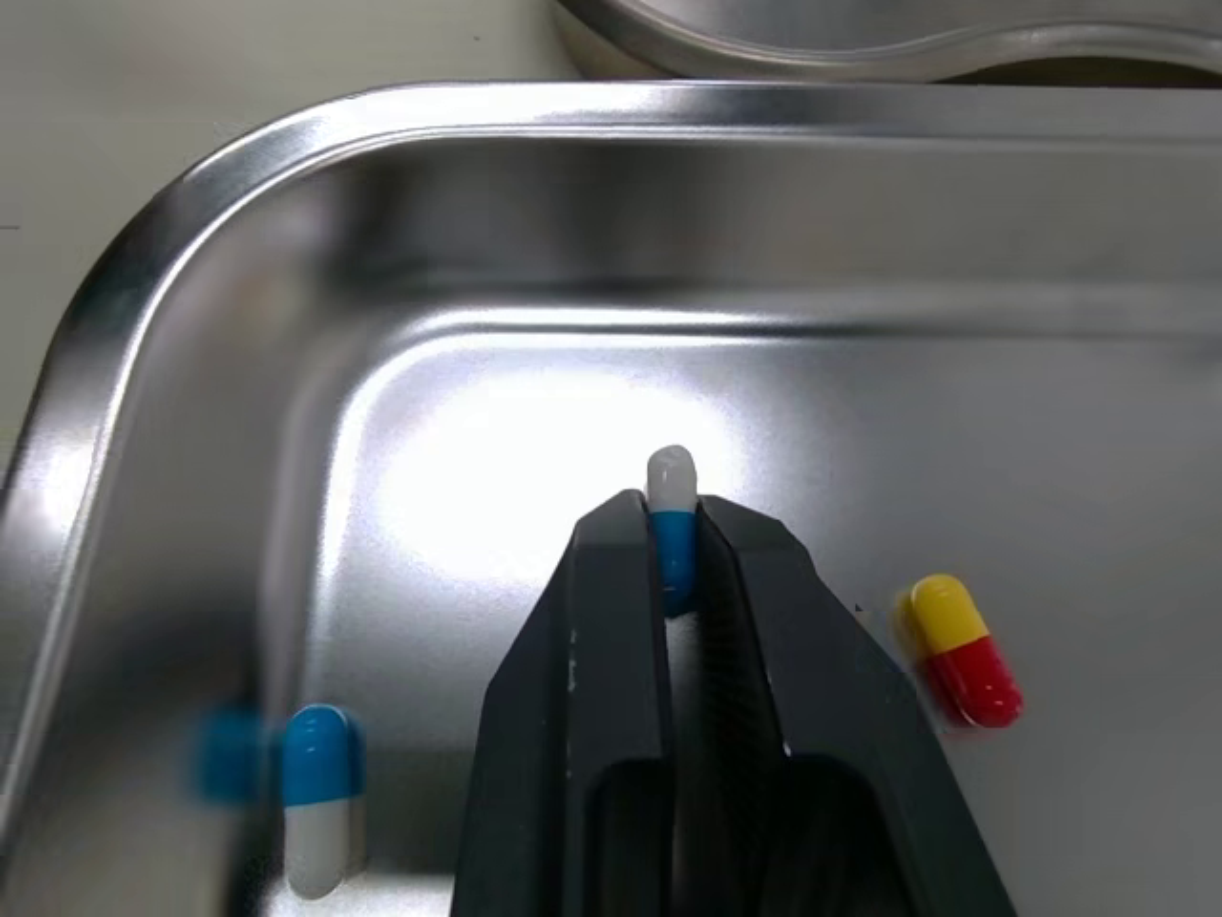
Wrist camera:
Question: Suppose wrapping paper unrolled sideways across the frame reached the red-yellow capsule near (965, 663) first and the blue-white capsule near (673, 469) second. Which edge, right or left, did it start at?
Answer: right

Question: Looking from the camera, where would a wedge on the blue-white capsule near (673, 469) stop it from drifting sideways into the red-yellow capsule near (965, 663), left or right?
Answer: right

